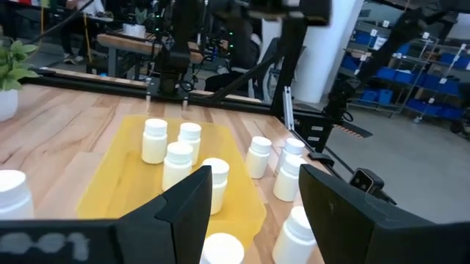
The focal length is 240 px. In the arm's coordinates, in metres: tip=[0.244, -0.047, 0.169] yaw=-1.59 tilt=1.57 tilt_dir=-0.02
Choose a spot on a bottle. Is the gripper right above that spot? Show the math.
Bottle: pixel (154, 138)
Where the gripper would land: below the picture
Error right in the picture ≈ -0.124 m
Error up in the picture ≈ 0.267 m
Picture right, in the arm's axes = (cos(yaw), sin(yaw)) = (cos(-1.59), sin(-1.59)) = (-0.019, -1.000)
Picture up, in the arm's axes = (-sin(yaw), cos(yaw)) = (1.000, -0.019)
Move = error right * picture right + error up * picture up = -0.124 * (-0.019, -1.000) + 0.267 * (1.000, -0.019) = (0.269, 0.119) m
Target = tip + move = (0.244, -0.047) + (0.269, 0.119) = (0.513, 0.072) m
Distance to move = sqrt(0.269^2 + 0.119^2) = 0.294 m
Lined up (within 0.02 m)? 0.294 >= 0.02, so no
